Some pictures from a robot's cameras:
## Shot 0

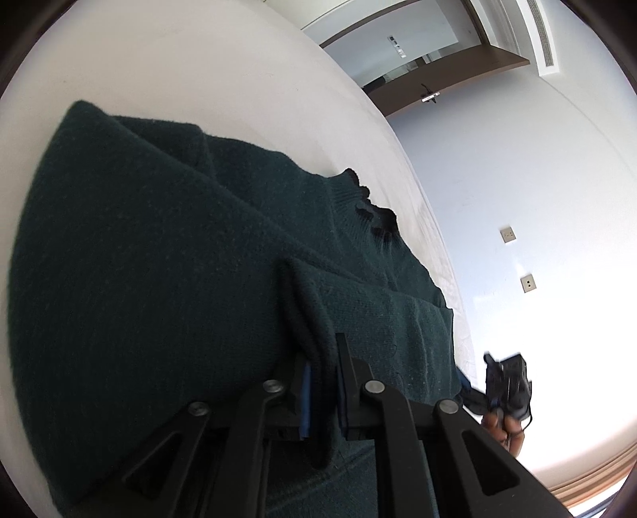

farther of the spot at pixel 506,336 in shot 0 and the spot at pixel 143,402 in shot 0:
The spot at pixel 506,336 in shot 0.
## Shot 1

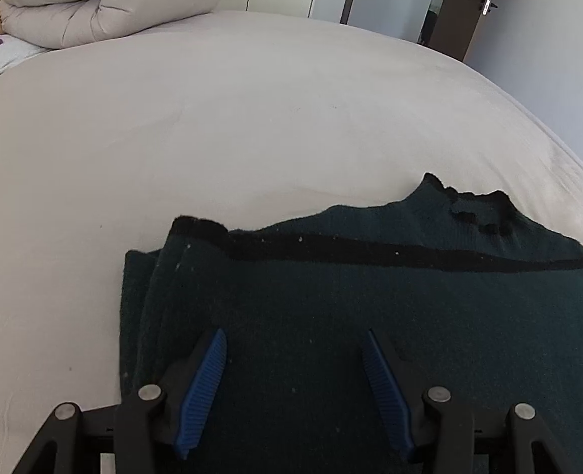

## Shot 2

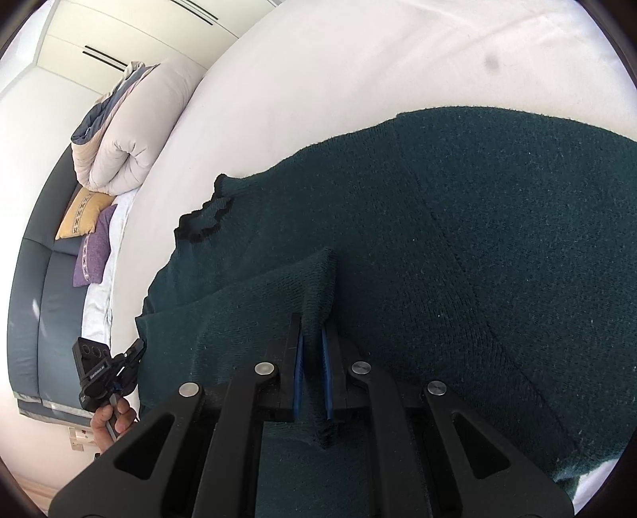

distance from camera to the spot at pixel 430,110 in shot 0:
166.9 centimetres.
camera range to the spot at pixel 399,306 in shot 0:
19.6 centimetres.
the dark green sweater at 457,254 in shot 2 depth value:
13.4 centimetres.
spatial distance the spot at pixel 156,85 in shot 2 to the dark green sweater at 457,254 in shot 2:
159.1 centimetres.
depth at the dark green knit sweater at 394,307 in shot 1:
14.7 centimetres.
